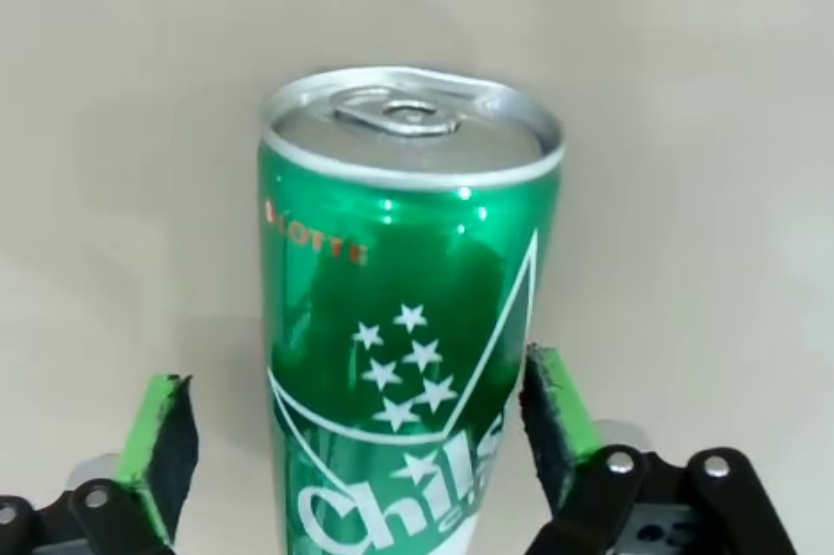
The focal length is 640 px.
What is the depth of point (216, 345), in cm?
16.9
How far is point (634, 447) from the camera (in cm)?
10.2
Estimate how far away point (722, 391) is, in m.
0.162
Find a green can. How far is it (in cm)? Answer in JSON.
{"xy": [404, 354], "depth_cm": 10.5}
